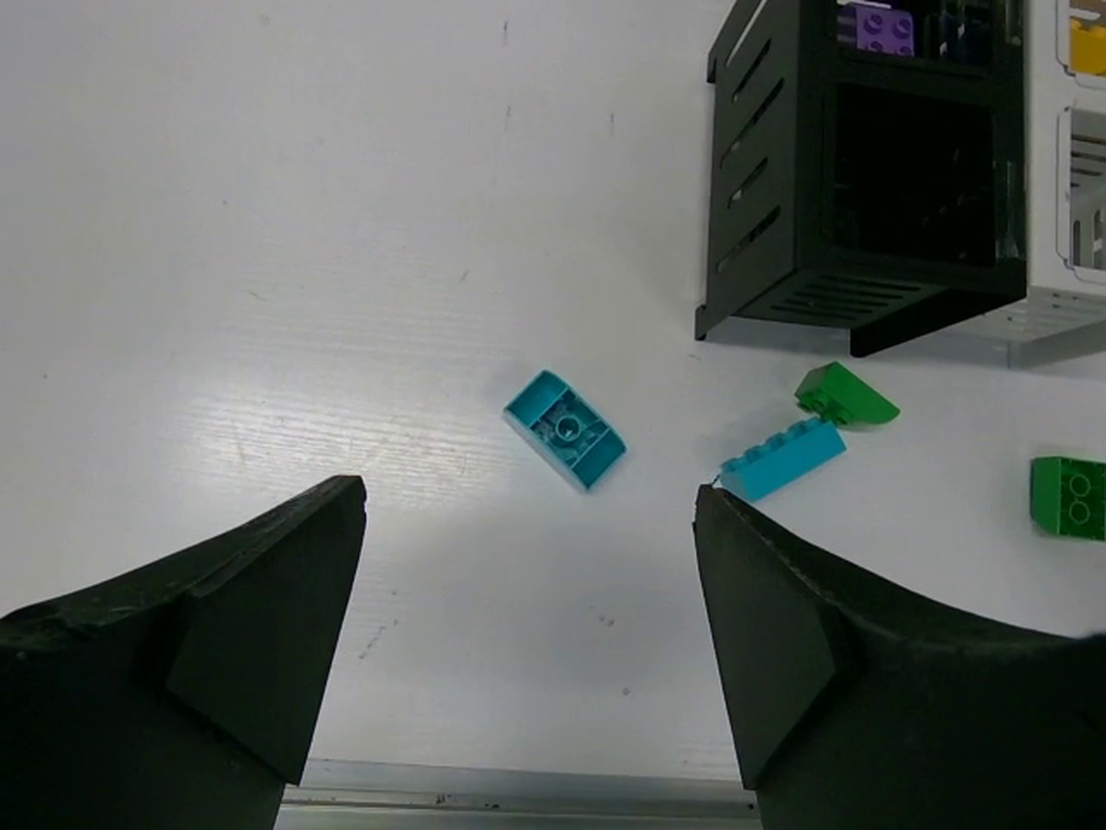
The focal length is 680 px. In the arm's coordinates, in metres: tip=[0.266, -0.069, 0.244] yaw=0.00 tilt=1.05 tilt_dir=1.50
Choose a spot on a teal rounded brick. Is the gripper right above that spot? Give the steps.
Teal rounded brick: at (565, 429)
Spot straight below the gripper: (486, 517)
Error right in the image ≈ 0.040 m
Error up in the image ≈ 0.047 m
Image right, in the arm's axes = (cos(yaw), sin(yaw)) = (cos(0.00), sin(0.00)) = (1.000, 0.000)
Image up, in the arm's axes = (-sin(yaw), cos(yaw)) = (0.000, 1.000)
Move = error right × image right + error up × image up = 0.040 × (1.000, 0.000) + 0.047 × (0.000, 1.000) = (0.040, 0.047) m
New position = tip + move = (0.266, -0.069) + (0.040, 0.047) = (0.306, -0.022) m
Distance to move = √(0.040² + 0.047²) = 0.062 m
Lined up (within 0.02 m)? 0.062 ≥ 0.02, so no
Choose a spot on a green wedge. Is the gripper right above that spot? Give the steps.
Green wedge: at (847, 395)
Spot straight below the gripper: (486, 517)
Error right in the image ≈ 0.198 m
Error up in the image ≈ 0.070 m
Image right, in the arm's axes = (cos(yaw), sin(yaw)) = (cos(0.00), sin(0.00)) = (1.000, 0.000)
Image up, in the arm's axes = (-sin(yaw), cos(yaw)) = (0.000, 1.000)
Move = error right × image right + error up × image up = 0.198 × (1.000, 0.000) + 0.070 × (0.000, 1.000) = (0.198, 0.070) m
New position = tip + move = (0.266, -0.069) + (0.198, 0.070) = (0.464, 0.001) m
Distance to move = √(0.198² + 0.070²) = 0.210 m
Lined up (within 0.02 m)? 0.210 ≥ 0.02, so no
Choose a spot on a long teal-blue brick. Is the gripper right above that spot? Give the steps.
Long teal-blue brick: at (783, 459)
Spot straight below the gripper: (486, 517)
Error right in the image ≈ 0.159 m
Error up in the image ≈ 0.033 m
Image right, in the arm's axes = (cos(yaw), sin(yaw)) = (cos(0.00), sin(0.00)) = (1.000, 0.000)
Image up, in the arm's axes = (-sin(yaw), cos(yaw)) = (0.000, 1.000)
Move = error right × image right + error up × image up = 0.159 × (1.000, 0.000) + 0.033 × (0.000, 1.000) = (0.159, 0.033) m
New position = tip + move = (0.266, -0.069) + (0.159, 0.033) = (0.425, -0.036) m
Distance to move = √(0.159² + 0.033²) = 0.162 m
Lined up (within 0.02 m)? 0.162 ≥ 0.02, so no
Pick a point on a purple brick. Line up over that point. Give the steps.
Purple brick: at (878, 25)
Spot straight below the gripper: (486, 517)
Error right in the image ≈ 0.190 m
Error up in the image ≈ 0.251 m
Image right, in the arm's axes = (cos(yaw), sin(yaw)) = (cos(0.00), sin(0.00)) = (1.000, 0.000)
Image up, in the arm's axes = (-sin(yaw), cos(yaw)) = (0.000, 1.000)
Move = error right × image right + error up × image up = 0.190 × (1.000, 0.000) + 0.251 × (0.000, 1.000) = (0.190, 0.251) m
New position = tip + move = (0.266, -0.069) + (0.190, 0.251) = (0.456, 0.182) m
Distance to move = √(0.190² + 0.251²) = 0.315 m
Lined up before moving (within 0.02 m)? 0.315 ≥ 0.02, so no
